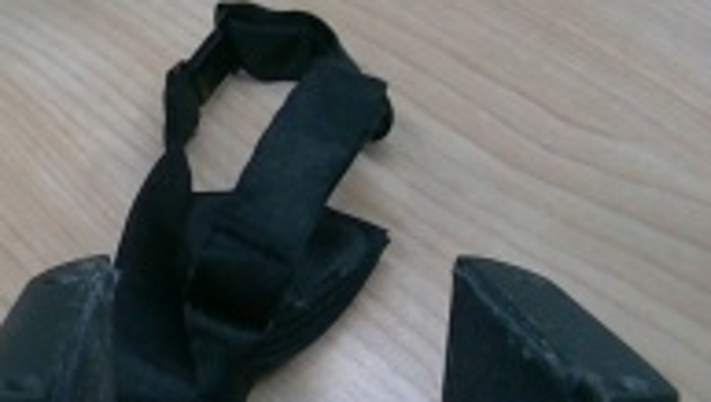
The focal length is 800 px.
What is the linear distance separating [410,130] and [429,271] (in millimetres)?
40

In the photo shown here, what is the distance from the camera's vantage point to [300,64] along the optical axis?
0.194 m

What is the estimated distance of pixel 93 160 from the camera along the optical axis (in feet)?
0.600

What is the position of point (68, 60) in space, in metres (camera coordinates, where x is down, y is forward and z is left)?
(-0.038, 0.208, 0.077)

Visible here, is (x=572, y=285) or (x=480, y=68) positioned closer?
(x=572, y=285)

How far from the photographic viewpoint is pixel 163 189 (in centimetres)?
14.2

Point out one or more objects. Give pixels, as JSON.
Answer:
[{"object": "black bow tie", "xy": [222, 352]}]

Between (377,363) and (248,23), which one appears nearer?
(377,363)

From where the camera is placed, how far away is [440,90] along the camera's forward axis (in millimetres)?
196

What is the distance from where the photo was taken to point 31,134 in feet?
0.622

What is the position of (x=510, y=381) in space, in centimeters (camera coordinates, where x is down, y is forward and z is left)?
(1.9, 8.8, -1.6)

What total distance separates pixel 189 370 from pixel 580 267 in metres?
0.079

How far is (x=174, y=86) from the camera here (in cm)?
17.8

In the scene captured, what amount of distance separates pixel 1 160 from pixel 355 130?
92mm

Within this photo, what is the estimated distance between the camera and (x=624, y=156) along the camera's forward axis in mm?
180

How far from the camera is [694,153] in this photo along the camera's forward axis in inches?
7.10

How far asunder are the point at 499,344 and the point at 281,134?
0.213ft

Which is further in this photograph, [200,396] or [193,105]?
[193,105]
